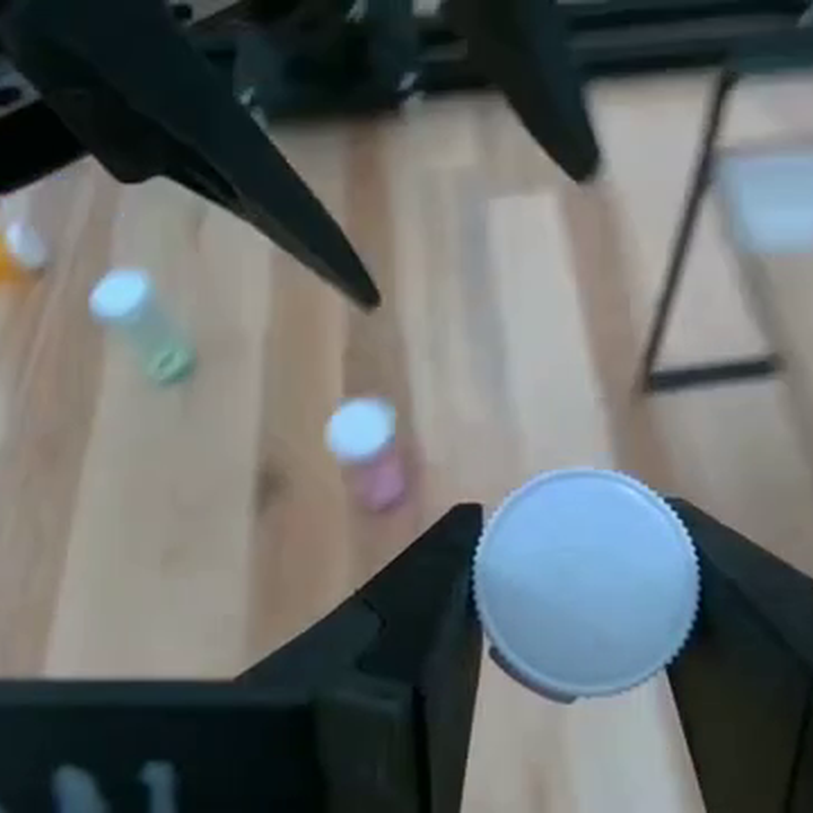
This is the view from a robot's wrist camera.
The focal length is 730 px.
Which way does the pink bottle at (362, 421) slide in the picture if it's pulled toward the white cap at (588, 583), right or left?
right

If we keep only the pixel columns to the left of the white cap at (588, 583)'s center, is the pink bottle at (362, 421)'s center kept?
yes

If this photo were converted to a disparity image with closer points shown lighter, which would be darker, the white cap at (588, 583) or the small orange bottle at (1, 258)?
the small orange bottle

